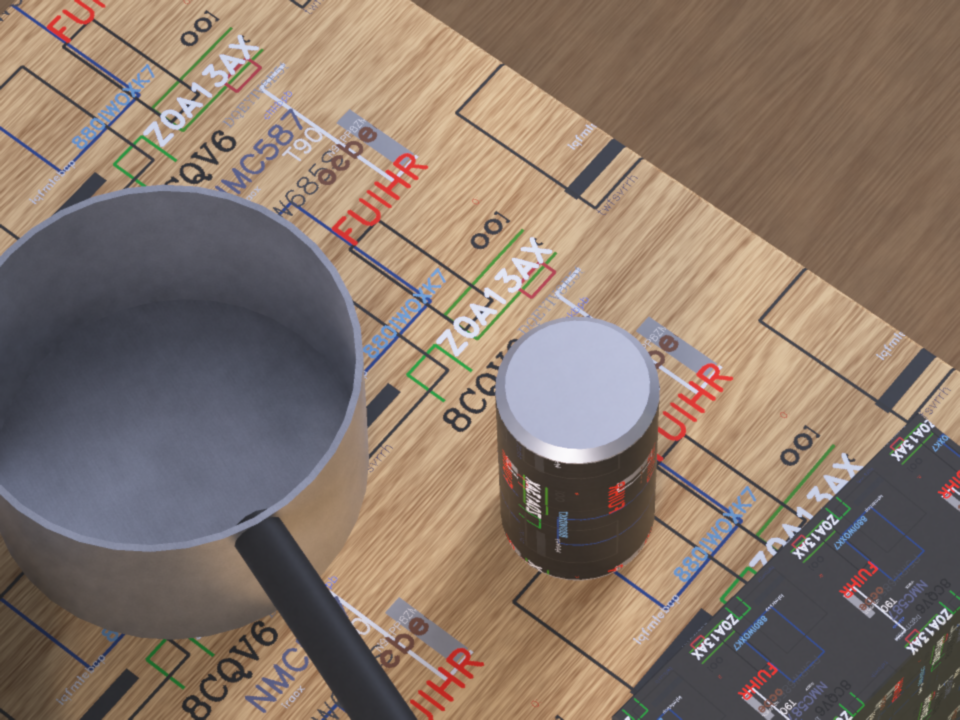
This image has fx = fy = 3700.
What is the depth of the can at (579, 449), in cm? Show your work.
Actual size ≈ 6.4 cm
Edges: (498, 449), (656, 449)
Size in the image = 656 − 498 = 158 px
Distance from the camera = focal length × actual size ÷ size in the image = 3700 × 6.4 ÷ 158 = 149.9 cm
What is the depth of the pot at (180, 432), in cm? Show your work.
Actual size ≈ 19.1 cm
Edges: (145, 186), (210, 635)
Size in the image = √((210 − 145)² + (635 − 186)²) = 454 px
Distance from the camera = focal length × actual size ÷ size in the image = 3700 × 19.1 ÷ 454 = 155.7 cm
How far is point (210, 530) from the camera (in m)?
1.584
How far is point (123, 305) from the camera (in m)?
1.632
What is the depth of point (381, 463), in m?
1.602
